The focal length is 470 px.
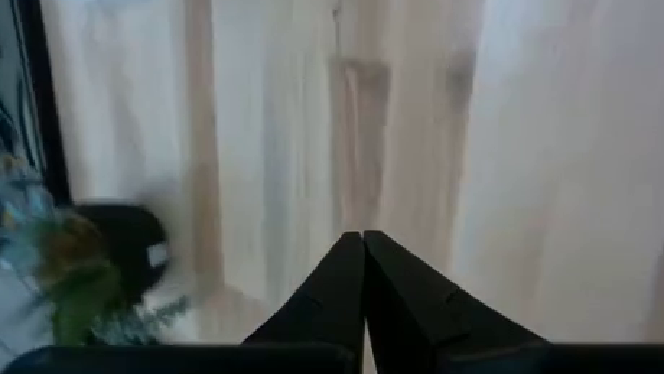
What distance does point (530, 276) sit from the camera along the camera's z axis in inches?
9.19

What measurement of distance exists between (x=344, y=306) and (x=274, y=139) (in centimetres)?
24.0

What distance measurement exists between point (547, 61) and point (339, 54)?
105mm

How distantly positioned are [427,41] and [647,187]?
11.3cm

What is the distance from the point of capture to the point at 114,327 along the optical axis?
1.152ft

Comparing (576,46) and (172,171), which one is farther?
(172,171)

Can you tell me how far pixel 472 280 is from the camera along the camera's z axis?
25.2cm

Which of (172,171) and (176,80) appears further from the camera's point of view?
(172,171)

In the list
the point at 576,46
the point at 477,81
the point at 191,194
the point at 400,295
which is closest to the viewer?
the point at 400,295

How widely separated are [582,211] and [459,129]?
66 millimetres

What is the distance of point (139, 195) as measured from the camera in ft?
1.34

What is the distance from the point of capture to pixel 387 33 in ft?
0.78

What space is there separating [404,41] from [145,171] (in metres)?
0.26

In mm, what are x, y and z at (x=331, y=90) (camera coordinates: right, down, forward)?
(-1, -55, 266)

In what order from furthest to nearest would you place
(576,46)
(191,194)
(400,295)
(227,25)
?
(191,194)
(227,25)
(576,46)
(400,295)

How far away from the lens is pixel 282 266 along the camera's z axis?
1.091 feet

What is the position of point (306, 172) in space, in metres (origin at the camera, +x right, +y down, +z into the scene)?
(-0.016, -0.009, 0.294)

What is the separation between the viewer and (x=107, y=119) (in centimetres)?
40.4

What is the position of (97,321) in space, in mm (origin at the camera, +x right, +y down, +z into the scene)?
(-171, 97, 336)

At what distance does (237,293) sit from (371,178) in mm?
167

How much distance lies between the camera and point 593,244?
213 millimetres

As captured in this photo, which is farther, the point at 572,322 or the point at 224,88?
the point at 224,88

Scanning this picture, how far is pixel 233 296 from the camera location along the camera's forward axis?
375mm
